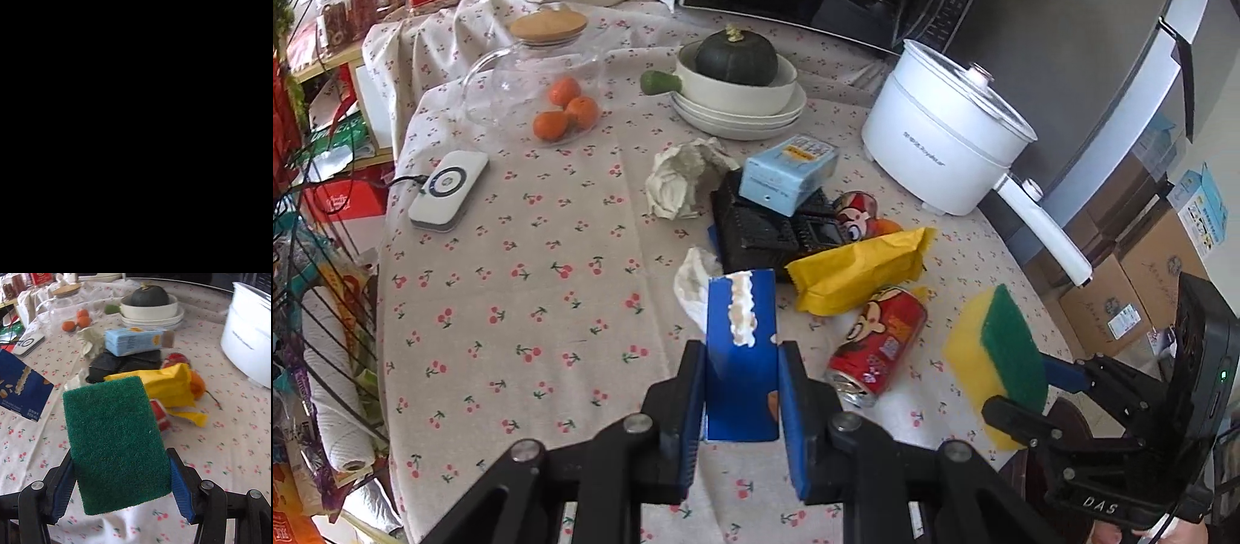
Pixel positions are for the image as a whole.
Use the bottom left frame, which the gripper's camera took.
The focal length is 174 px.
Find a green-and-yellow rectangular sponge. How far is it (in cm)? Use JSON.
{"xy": [116, 445], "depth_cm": 10.4}
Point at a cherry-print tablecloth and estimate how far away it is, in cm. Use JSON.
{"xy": [248, 434], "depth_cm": 22.8}
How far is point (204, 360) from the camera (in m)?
0.340
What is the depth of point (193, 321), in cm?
44.1
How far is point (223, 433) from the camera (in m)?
0.233
